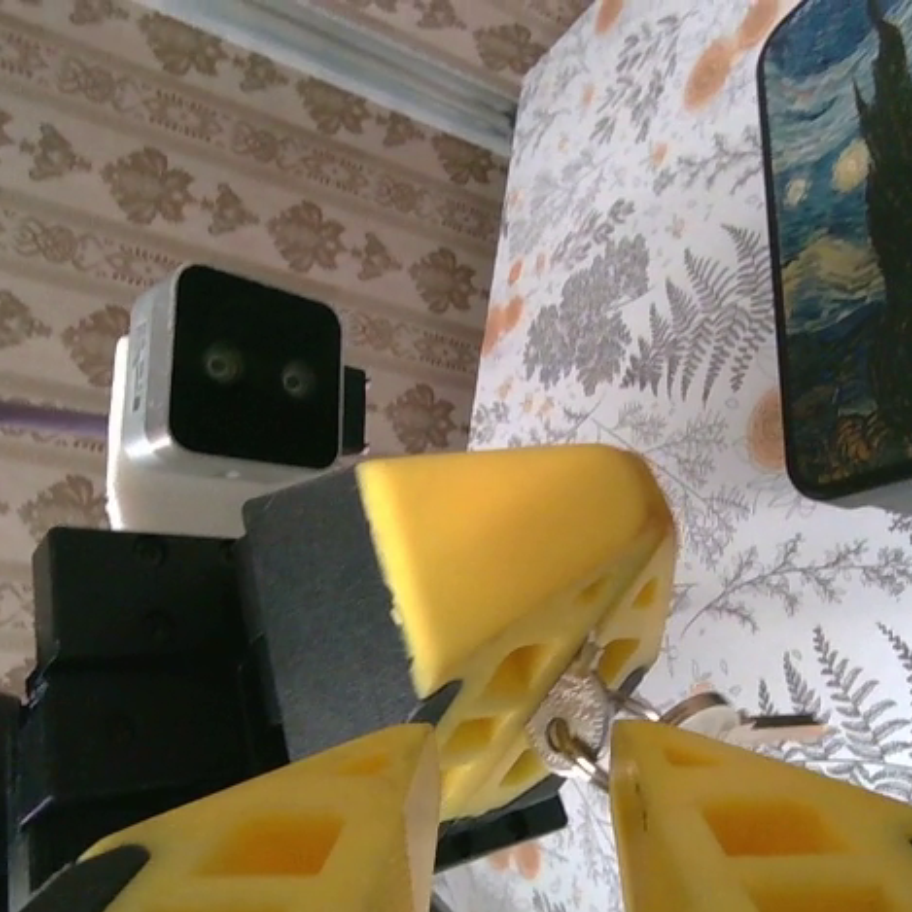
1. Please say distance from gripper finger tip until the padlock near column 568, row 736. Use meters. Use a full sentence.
The Euclidean distance from the gripper fingertips to the padlock near column 568, row 736 is 0.021 m.
